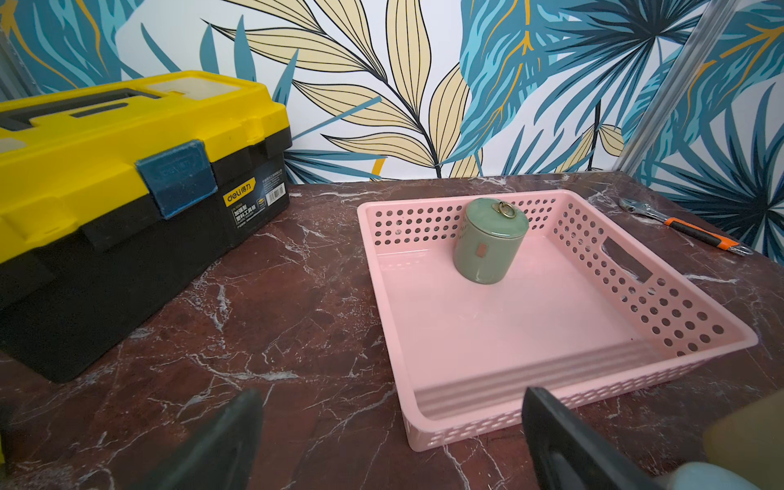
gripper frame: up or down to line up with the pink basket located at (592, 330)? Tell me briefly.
You'd move down.

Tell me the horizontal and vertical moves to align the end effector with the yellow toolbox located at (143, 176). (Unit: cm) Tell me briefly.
22.5 cm to the left and 2.7 cm up.

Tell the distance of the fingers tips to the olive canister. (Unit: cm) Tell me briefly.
It's 27.7 cm.

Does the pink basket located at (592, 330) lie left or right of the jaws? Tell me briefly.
Going by the photo, right.

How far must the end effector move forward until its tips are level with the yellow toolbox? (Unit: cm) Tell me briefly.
Approximately 18.6 cm.

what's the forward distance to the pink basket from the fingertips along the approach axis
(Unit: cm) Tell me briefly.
About 19.6 cm along the axis.

